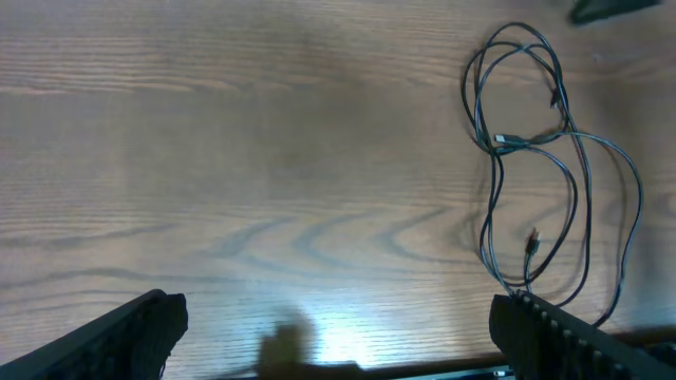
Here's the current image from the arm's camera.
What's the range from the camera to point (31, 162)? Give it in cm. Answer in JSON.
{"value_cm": 43.1}
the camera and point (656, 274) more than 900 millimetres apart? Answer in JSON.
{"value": false}
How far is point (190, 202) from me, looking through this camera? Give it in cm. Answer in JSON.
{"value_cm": 44.3}
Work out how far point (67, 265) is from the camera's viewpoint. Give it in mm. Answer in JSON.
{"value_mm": 416}
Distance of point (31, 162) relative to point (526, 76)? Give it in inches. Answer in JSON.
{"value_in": 27.5}
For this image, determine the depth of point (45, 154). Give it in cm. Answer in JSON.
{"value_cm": 43.4}
